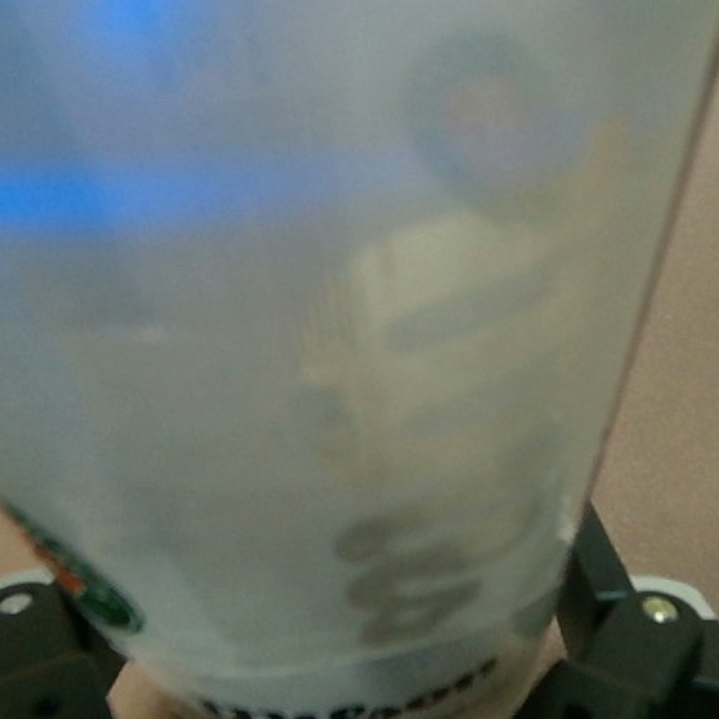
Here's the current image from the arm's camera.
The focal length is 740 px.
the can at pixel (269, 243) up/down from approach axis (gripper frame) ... 2.8 in up
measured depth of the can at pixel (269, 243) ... 3.8 in
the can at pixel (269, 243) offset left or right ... 0.3 in to the left
